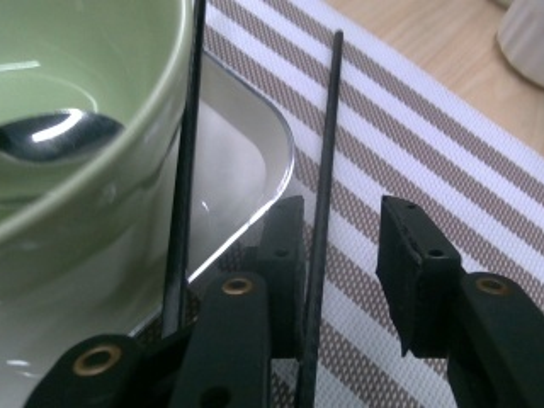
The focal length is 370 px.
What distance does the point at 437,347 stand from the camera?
7.3 cm

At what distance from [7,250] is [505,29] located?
228 mm

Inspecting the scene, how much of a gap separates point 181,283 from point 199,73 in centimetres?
8.6

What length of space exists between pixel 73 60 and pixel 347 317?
0.128m

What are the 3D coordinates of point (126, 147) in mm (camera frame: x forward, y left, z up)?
(64, 24, 10)

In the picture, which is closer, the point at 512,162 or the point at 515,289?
the point at 515,289

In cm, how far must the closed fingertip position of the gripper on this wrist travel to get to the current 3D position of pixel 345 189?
3.5

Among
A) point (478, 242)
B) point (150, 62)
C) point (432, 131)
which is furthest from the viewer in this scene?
point (432, 131)

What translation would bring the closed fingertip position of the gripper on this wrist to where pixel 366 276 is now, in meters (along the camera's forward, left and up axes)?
(0.016, -0.013, -0.018)

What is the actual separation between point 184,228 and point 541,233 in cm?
14.1

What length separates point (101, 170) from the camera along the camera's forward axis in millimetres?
62

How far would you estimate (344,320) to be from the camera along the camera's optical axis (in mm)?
121

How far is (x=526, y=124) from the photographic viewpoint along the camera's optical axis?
170mm

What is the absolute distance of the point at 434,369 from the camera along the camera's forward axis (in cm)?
11.6

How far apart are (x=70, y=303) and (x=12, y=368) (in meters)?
0.020

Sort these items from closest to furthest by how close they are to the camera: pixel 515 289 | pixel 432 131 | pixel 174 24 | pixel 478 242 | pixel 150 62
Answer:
pixel 515 289
pixel 174 24
pixel 150 62
pixel 478 242
pixel 432 131

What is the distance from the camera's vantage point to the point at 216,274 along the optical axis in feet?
0.391

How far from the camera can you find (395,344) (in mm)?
118

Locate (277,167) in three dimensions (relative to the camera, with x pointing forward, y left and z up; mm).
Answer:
(133, -2, 13)

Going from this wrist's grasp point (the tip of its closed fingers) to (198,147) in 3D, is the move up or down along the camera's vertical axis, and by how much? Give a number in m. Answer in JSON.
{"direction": "up", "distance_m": 0.029}

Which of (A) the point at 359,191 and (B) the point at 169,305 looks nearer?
(B) the point at 169,305

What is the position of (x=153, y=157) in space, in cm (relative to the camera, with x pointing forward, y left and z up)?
(8.5, 2.6, 1.0)

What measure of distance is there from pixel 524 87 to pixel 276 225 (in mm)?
176

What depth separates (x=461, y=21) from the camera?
202 mm

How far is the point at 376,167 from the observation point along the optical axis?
15.0 cm

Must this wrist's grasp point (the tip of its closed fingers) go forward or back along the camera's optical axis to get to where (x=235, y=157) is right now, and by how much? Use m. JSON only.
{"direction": "forward", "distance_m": 0.031}

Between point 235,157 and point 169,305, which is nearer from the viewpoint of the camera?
point 169,305
